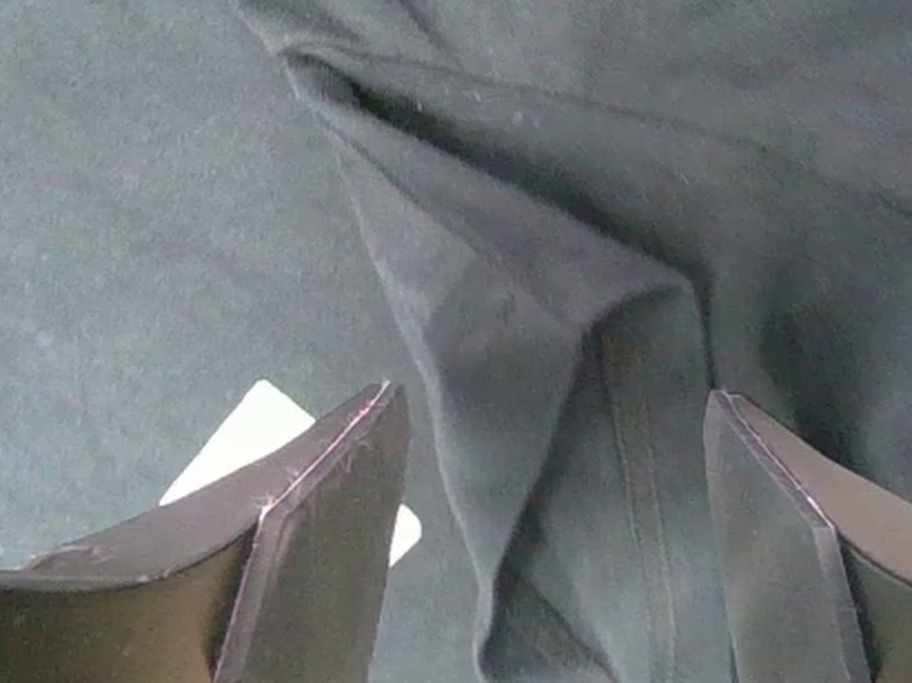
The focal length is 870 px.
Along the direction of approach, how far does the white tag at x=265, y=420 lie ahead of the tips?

2.5 cm.

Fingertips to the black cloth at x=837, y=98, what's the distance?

7.6 cm.

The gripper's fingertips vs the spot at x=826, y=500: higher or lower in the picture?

Higher.

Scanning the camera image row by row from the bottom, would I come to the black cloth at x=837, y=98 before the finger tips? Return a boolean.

False.

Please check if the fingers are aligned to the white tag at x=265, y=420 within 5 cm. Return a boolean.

False

